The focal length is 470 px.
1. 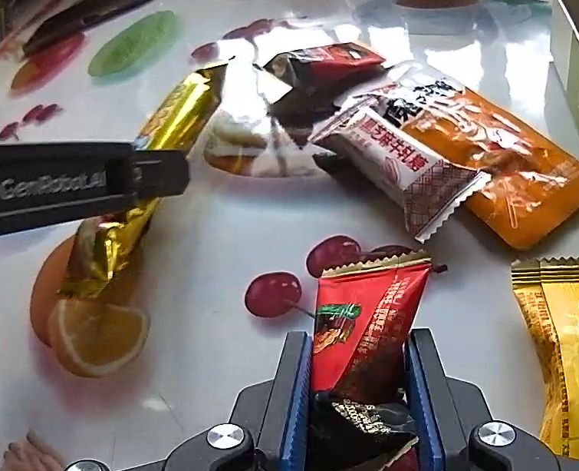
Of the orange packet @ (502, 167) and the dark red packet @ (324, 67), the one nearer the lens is the orange packet.
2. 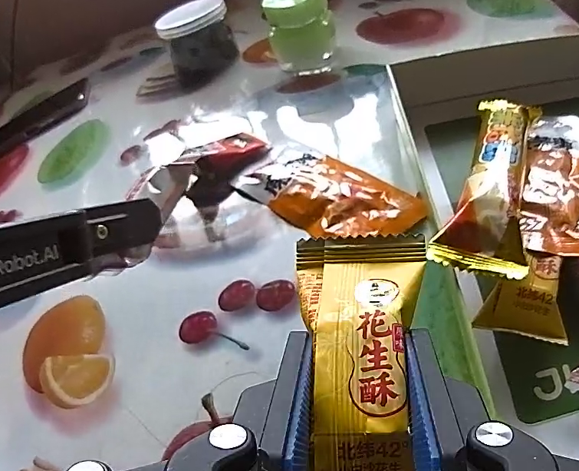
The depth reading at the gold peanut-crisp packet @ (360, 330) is 11.4 cm.
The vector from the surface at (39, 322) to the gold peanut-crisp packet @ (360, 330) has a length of 23.3 cm.
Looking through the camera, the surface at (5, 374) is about 24.4 cm away.
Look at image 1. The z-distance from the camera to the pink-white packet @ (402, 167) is 16.0 cm.
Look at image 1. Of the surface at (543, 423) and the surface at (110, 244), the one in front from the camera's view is the surface at (543, 423).
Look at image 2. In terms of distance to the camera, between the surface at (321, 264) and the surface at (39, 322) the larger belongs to the surface at (39, 322).
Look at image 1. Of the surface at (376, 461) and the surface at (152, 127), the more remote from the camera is the surface at (152, 127).
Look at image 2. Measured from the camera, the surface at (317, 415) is 10.1 cm away.
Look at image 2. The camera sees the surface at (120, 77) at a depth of 50.2 cm.
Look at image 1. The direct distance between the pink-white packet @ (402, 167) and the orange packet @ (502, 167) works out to 3.9 cm.
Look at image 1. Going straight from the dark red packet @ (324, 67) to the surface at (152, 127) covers 8.7 cm.
